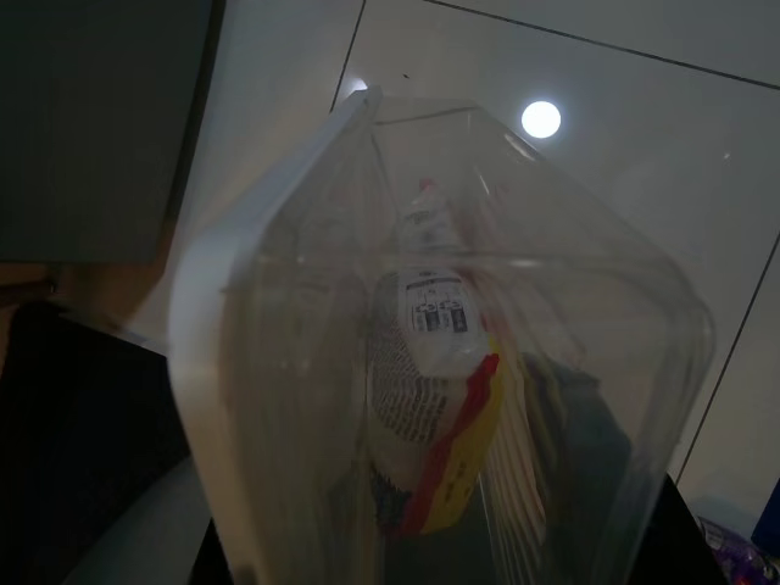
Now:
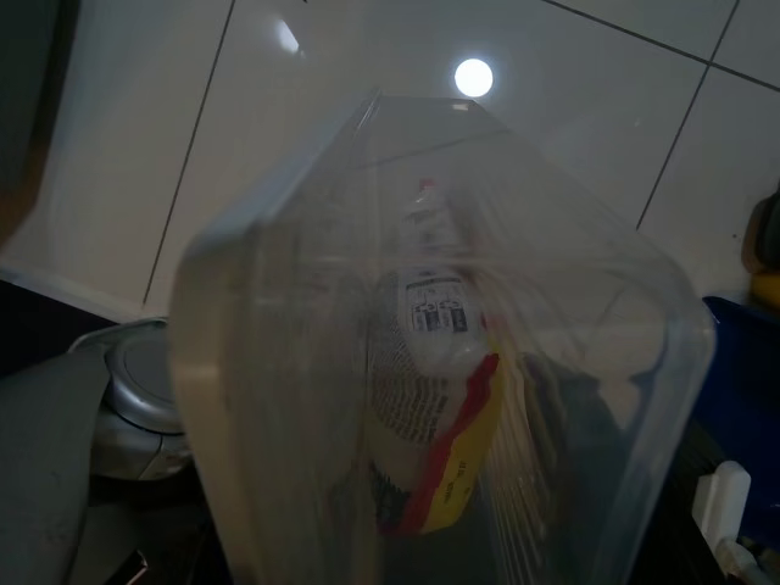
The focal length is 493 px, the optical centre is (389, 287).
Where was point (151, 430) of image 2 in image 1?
hidden
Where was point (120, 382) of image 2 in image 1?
hidden
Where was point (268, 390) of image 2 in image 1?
on the gripper
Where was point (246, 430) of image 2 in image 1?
on the gripper
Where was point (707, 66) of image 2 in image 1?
out of view
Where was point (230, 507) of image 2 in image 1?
on the gripper
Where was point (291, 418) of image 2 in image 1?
on the gripper
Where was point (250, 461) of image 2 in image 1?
on the gripper
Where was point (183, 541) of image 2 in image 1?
on the gripper
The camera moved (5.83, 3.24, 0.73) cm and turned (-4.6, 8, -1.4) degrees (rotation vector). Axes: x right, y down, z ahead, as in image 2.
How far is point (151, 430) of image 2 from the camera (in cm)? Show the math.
Match in image 1: hidden, so can't triangulate
Depth by eye ≈ 29.2 cm
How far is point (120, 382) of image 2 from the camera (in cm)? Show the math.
Match in image 1: hidden, so can't triangulate
Depth by eye ≈ 28.7 cm
